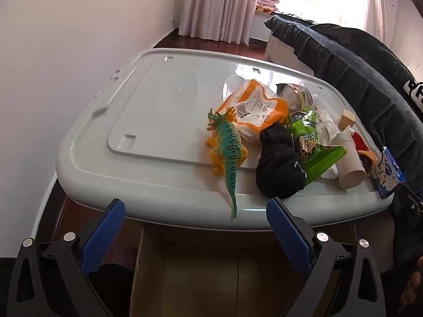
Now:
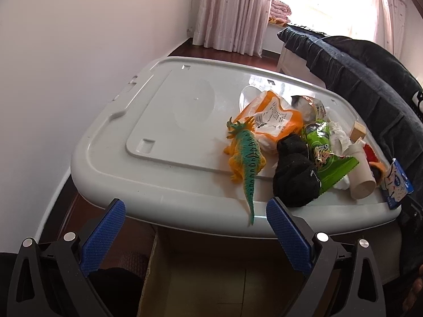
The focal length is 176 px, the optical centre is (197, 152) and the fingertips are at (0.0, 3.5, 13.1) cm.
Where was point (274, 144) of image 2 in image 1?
[257, 134]
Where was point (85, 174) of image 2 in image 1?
[69, 174]
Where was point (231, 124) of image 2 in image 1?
[211, 115]
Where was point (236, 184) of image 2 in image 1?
[219, 176]
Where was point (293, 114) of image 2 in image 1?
[278, 102]
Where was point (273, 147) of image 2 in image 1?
[256, 138]
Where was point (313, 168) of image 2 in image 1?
[298, 159]
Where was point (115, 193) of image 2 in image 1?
[99, 191]
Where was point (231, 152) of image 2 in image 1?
[212, 144]
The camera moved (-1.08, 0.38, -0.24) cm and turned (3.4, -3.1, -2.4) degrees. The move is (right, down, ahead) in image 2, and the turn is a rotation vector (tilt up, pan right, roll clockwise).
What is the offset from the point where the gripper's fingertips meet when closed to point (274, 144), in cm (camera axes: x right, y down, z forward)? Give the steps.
Match in image 1: (257, 134)
Lens distortion: small
Without the rotation = (257, 134) rotated by (-3.4, 3.1, 2.4) degrees = (268, 147)
Disparity in x = 268 - 274 = -6 px, too small to triangulate
Estimated depth ≈ 21.0 cm
Right of the camera ≈ 9.9 cm
Down from the camera ≈ -1.1 cm
Offset = (right, down, depth) - fingertips = (9.9, -1.1, 21.0) - (0.0, 3.5, 13.1) = (9.9, -4.6, 7.9) cm
Would closing now pinch that exact spot? no
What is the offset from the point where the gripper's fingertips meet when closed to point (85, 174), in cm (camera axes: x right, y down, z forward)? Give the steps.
Match in image 1: (69, 174)
Lens distortion: too large to triangulate
Estimated depth ≈ 17.6 cm
Right of the camera ≈ -13.2 cm
Down from the camera ≈ 2.6 cm
Offset = (right, down, depth) - fingertips = (-13.2, 2.6, 17.6) - (0.0, 3.5, 13.1) = (-13.2, -0.9, 4.5) cm
Would closing now pinch that exact spot? no
